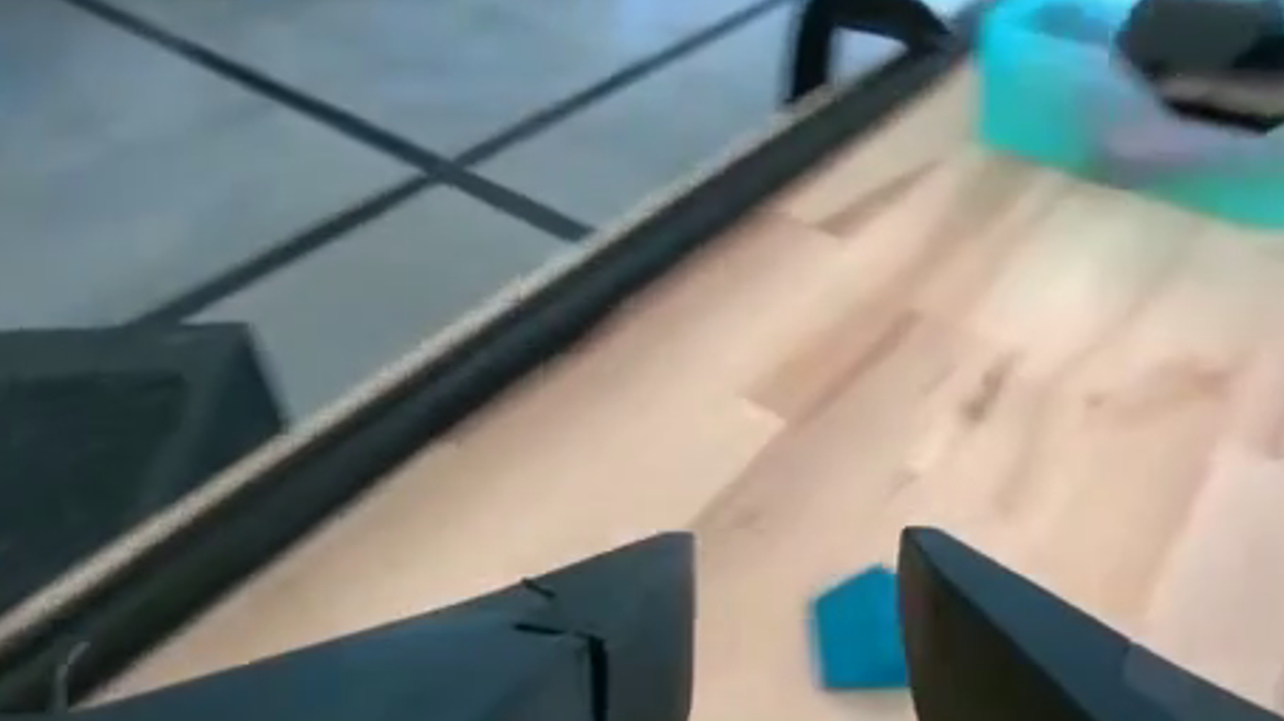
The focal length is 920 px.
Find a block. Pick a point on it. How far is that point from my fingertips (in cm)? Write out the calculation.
Where the fingertips would meet: pixel (795, 573), depth ≈ 11.0 cm
Block: pixel (864, 634), depth ≈ 26.6 cm
Ahead = object depth - fingertip depth = 26.6 - 11.0 = 15.6 cm
Right of the fingertips ≈ 3.5 cm
Down from the fingertips ≈ 4.5 cm
Straight-line distance = √(ahead² + right² + down²) = √(15.6² + 3.5² + 4.5²) = 16.6 cm
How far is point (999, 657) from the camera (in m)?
0.08
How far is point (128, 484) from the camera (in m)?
0.67
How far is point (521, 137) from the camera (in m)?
2.35
